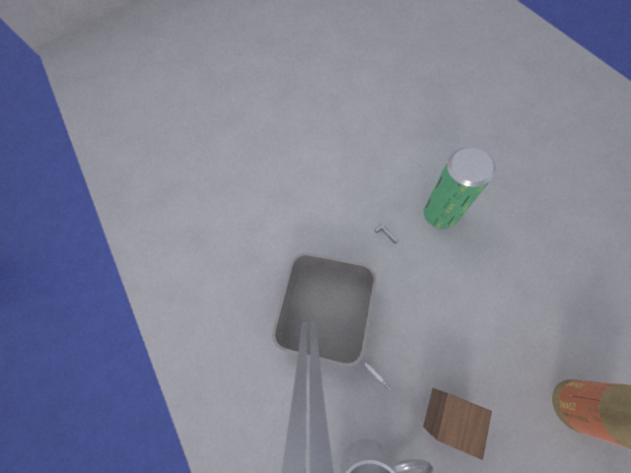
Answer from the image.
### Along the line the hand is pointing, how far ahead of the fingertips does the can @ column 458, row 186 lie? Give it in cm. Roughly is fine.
In the pointing direction, the distance still to close between the jaws and the can @ column 458, row 186 is 26 cm.

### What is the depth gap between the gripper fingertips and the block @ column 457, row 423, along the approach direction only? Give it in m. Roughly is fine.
The along-axis distance from the fingertips to the block @ column 457, row 423 works out to 0.12 m.

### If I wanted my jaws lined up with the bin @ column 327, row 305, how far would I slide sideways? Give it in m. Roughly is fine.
With respect to the gripper tips, the lateral displacement of the bin @ column 327, row 305 is 0.02 m right.

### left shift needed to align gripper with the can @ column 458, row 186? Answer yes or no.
No

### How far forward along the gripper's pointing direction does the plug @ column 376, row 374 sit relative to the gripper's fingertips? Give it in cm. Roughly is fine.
The approach depth from the fingertips to the plug @ column 376, row 374 is about 20 cm.

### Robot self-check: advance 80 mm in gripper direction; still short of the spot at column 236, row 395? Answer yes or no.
Yes

